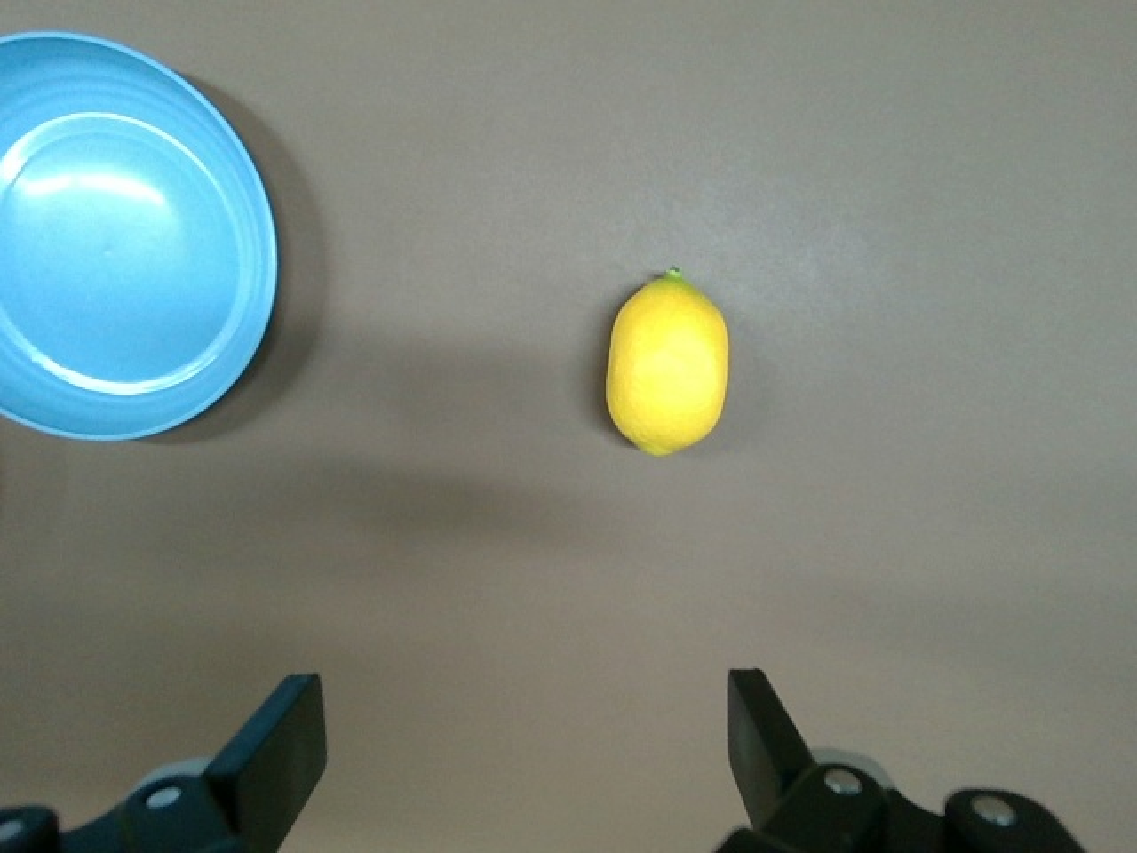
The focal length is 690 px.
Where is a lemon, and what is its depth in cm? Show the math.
Location: (668, 354)
Edges: (667, 272), (667, 454)
Span in the image = 454 - 272 = 182 px
True span: about 9.1 cm
Distance from the camera = focal length * true span / span in the image = 690 * 9.1 / 182 = 34.5 cm
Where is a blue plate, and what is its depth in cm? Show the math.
Location: (139, 239)
Edges: (138, 54), (138, 436)
Span in the image = 436 - 54 = 382 px
True span: about 18.8 cm
Distance from the camera = focal length * true span / span in the image = 690 * 18.8 / 382 = 34.0 cm
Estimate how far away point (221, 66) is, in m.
0.35
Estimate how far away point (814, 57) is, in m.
0.35
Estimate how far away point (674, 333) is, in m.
0.32
